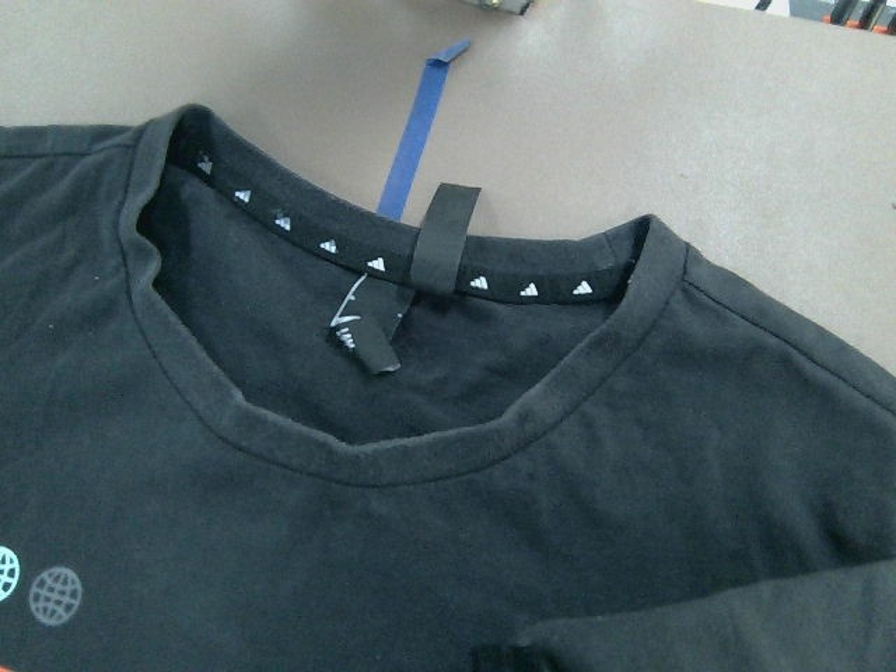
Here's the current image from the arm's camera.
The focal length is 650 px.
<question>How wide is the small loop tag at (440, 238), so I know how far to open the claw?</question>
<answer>About 0.016m.</answer>
